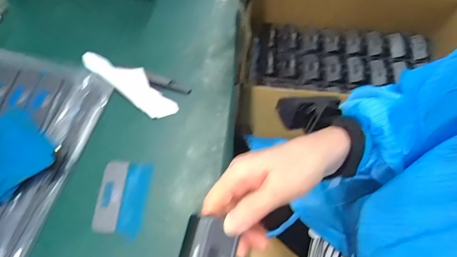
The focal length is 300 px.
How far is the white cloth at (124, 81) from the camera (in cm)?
35.6
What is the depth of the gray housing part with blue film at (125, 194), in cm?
30.9
